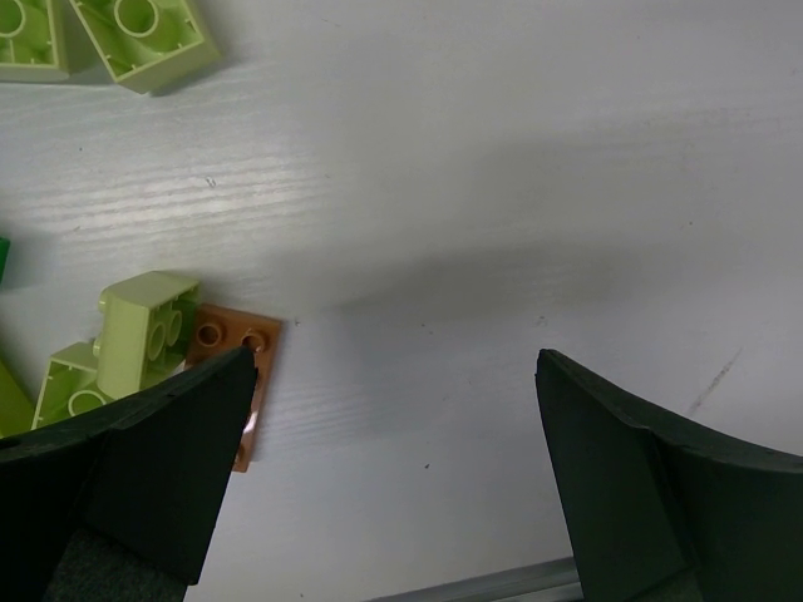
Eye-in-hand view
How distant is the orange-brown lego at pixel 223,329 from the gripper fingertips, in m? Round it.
0.07 metres
